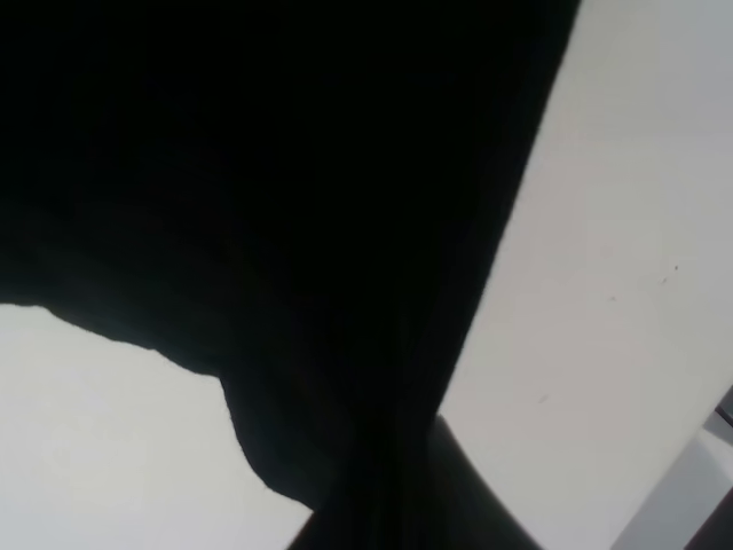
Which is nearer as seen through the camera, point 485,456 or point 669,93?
point 669,93

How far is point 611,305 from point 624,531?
130mm

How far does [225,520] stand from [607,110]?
0.21 meters

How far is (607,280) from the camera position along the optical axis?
0.787 feet

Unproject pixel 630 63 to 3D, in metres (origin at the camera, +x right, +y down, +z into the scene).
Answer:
(0.075, -0.059, 0.199)

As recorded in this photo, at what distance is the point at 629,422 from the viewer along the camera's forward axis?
0.28 meters

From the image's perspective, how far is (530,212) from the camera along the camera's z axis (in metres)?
0.22

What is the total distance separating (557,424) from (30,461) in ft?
0.66

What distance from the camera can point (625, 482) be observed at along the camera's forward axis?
29.8 cm

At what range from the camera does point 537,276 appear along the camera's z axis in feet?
0.78

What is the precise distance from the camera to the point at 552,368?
0.853ft

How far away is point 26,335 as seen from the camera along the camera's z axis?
22.9cm

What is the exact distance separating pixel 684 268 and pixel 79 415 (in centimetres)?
21.8

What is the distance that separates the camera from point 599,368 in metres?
0.26

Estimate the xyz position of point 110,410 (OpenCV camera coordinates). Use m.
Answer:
(-0.091, 0.050, 0.252)

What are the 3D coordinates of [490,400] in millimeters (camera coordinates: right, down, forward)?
(48, 49, 267)

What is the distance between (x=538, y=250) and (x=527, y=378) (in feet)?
0.19

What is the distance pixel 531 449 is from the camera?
11.14 inches

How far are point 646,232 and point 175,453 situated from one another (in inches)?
7.35

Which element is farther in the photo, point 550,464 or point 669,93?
point 550,464
